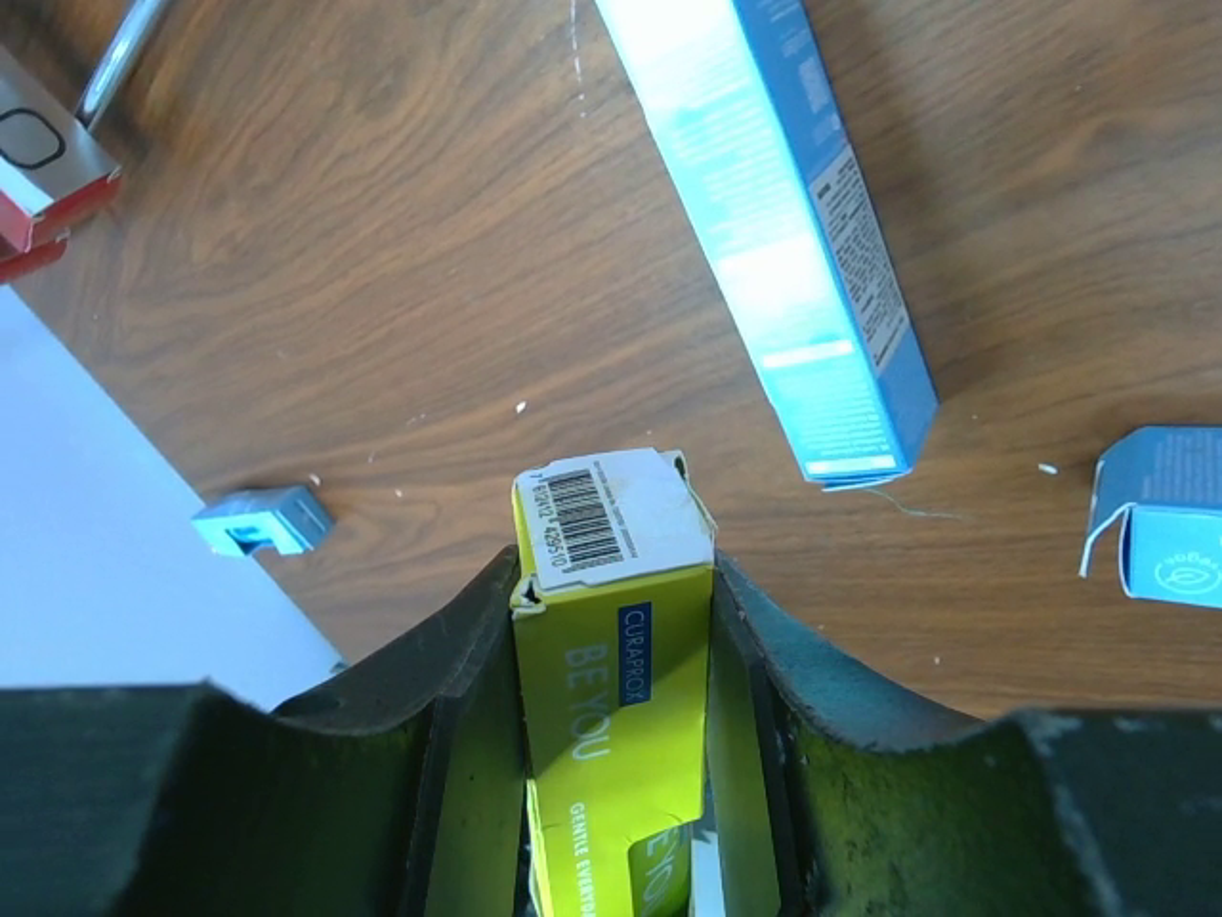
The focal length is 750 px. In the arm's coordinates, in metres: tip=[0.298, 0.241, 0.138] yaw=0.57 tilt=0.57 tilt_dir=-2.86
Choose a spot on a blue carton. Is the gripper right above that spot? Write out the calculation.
Blue carton: pixel (728, 75)
Going straight down, the gripper lands at: (790, 351)
Offset right in the image ≈ -0.023 m
Offset up in the image ≈ 0.067 m
Image right, in the arm's axes = (cos(yaw), sin(yaw)) = (cos(0.57), sin(0.57)) = (0.842, 0.540)
Image up, in the arm's axes = (-sin(yaw), cos(yaw)) = (-0.540, 0.842)
Move = offset right * image right + offset up * image up = -0.023 * (0.842, 0.540) + 0.067 * (-0.540, 0.842) = (-0.056, 0.044) m
Goal = tip + move = (0.298, 0.241) + (-0.056, 0.044) = (0.242, 0.285) m
Distance to move = sqrt((-0.056)^2 + 0.044^2) = 0.071 m
Lined up (within 0.02 m)? 0.071 >= 0.02, so no
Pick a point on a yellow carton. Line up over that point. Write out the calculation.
Yellow carton: pixel (613, 593)
Going straight down, the gripper lands at: (790, 351)
Offset right in the image ≈ 0.014 m (measured in the arm's xy plane; from this camera angle, the point appears left of the landing spot)
Offset up in the image ≈ 0.023 m (measured in the arm's xy plane; from this camera angle, the point appears below the landing spot)
Image right, in the arm's axes = (cos(yaw), sin(yaw)) = (cos(0.57), sin(0.57)) = (0.842, 0.540)
Image up, in the arm's axes = (-sin(yaw), cos(yaw)) = (-0.540, 0.842)
Move = offset right * image right + offset up * image up = 0.014 * (0.842, 0.540) + 0.023 * (-0.540, 0.842) = (-0.001, 0.027) m
Goal = tip + move = (0.298, 0.241) + (-0.001, 0.027) = (0.297, 0.268) m
Distance to move = sqrt((-0.001)^2 + 0.027^2) = 0.027 m
Lined up before the move (within 0.02 m)? 0.027 >= 0.02, so no
